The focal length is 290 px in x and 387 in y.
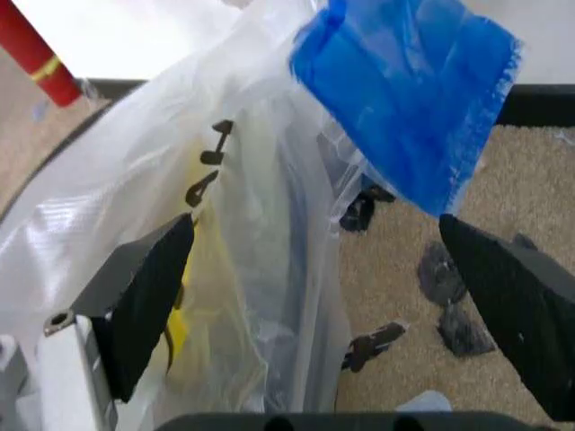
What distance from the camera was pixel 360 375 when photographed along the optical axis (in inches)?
13.82

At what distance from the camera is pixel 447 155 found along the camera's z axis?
13.6 centimetres

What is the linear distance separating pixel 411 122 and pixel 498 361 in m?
0.299

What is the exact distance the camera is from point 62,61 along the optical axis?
0.757 meters

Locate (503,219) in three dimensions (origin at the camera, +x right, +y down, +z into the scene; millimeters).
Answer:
(280, 2, 369)

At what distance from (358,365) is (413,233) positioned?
0.153 meters

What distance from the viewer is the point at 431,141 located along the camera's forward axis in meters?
0.131

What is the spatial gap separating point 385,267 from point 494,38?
292 millimetres

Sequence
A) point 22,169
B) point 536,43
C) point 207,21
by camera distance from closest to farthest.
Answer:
point 536,43, point 207,21, point 22,169

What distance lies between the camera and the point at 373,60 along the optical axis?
0.365 feet

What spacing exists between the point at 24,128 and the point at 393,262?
1.068 meters

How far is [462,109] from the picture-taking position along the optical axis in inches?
5.14

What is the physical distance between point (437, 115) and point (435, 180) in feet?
0.079

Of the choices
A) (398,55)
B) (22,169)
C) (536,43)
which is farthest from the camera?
(22,169)

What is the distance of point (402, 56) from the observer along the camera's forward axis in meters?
0.117

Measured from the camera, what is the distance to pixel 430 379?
327 mm

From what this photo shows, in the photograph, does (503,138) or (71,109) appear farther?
(71,109)

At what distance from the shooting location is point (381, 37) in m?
0.112

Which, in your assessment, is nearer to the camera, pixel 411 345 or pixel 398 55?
pixel 398 55

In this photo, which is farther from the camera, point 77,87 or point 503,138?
point 77,87

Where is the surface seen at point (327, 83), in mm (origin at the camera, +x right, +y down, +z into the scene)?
(15, -36, 104)

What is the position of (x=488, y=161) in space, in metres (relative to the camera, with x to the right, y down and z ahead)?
(0.284, -0.059, 0.403)

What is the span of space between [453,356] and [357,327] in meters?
0.109
